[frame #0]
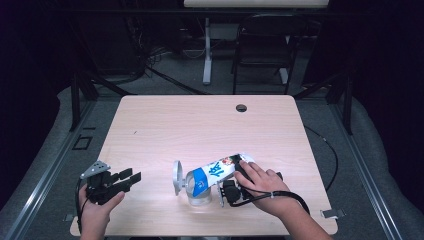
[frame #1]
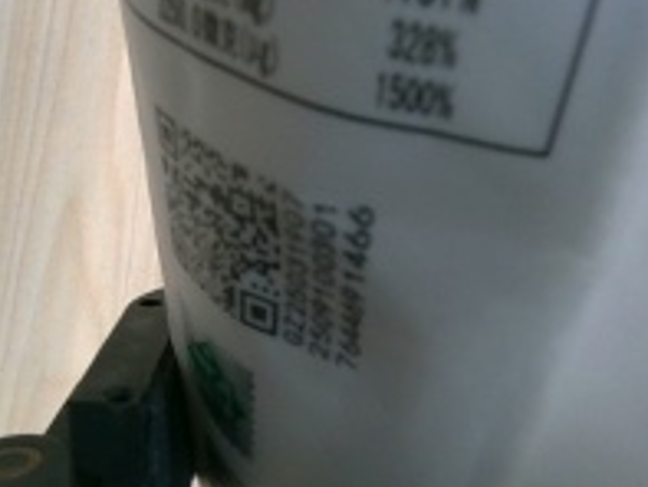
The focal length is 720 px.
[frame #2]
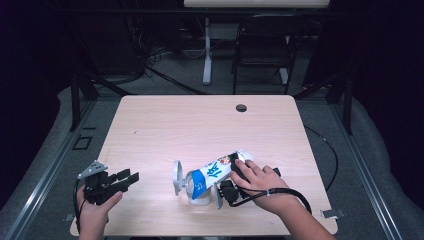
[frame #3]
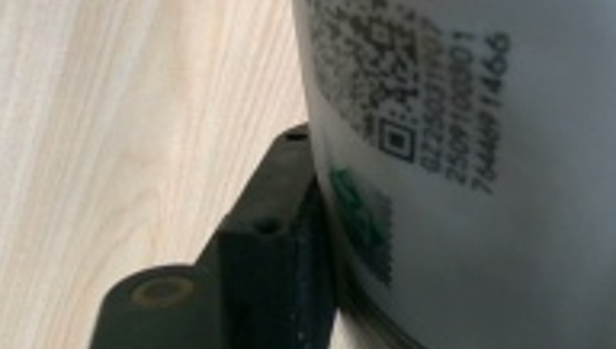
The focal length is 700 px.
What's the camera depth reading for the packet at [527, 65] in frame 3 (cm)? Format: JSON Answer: {"answer_cm": 5.2}
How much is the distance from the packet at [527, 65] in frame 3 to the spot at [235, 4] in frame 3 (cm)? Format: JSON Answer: {"answer_cm": 20.2}
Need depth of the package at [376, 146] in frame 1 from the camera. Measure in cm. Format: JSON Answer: {"answer_cm": 5.0}
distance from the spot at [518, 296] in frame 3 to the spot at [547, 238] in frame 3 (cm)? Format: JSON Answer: {"answer_cm": 0.9}
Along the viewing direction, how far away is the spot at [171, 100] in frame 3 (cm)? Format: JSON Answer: {"answer_cm": 24.0}
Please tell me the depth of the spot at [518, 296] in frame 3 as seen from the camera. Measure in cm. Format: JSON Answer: {"answer_cm": 6.8}
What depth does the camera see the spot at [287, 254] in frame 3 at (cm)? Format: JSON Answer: {"answer_cm": 7.7}
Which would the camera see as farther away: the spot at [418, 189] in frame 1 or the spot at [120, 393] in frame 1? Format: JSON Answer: {"answer": "spot at [120, 393] in frame 1"}
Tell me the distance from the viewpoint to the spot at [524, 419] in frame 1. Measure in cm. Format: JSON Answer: {"answer_cm": 6.1}
